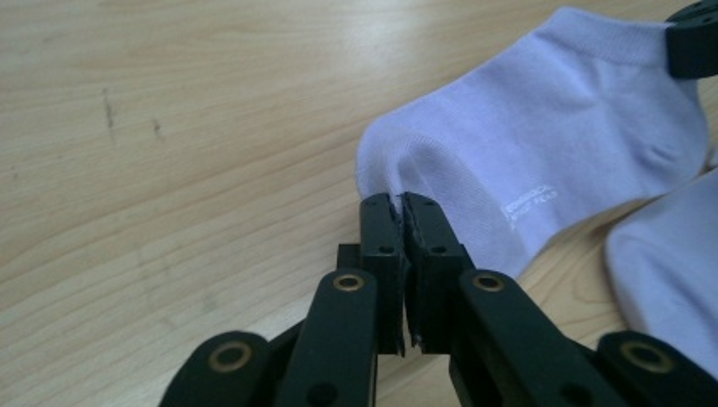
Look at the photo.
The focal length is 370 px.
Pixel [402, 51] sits 9.3 in from the camera.
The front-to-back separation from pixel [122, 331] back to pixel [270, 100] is 2.6 in.
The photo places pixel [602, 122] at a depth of 6.0 in.
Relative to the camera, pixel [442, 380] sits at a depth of 5.5 in.
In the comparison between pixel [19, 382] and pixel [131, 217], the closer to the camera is pixel [19, 382].
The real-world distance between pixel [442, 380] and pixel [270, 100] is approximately 6.3 in.
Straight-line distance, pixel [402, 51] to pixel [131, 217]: 7.2 in.
